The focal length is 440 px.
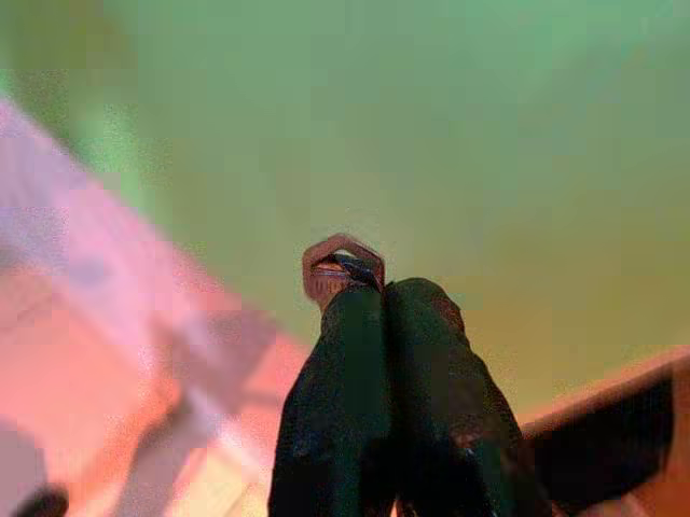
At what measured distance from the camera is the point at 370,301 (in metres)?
0.084

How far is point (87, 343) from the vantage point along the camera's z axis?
2.866 ft

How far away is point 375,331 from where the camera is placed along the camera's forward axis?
74 mm

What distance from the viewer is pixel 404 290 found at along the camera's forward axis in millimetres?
93

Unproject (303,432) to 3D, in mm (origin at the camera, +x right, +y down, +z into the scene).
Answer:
(-6, 24, 59)

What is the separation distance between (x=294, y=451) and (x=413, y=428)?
1.6cm

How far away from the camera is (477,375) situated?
6.5 cm

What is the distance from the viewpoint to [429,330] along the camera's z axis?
0.073 meters

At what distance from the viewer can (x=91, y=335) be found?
880 millimetres

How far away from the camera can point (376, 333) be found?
73 millimetres

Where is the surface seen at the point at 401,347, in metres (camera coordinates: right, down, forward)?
(0.009, 0.016, 0.073)

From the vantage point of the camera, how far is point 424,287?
9.2 cm

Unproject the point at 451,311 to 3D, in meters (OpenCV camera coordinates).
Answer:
(0.021, 0.011, 0.085)
